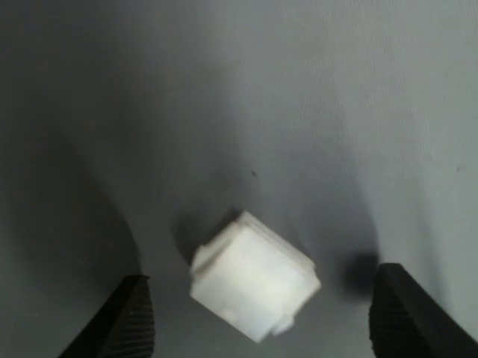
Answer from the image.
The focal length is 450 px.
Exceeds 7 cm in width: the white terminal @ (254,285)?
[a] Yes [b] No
b
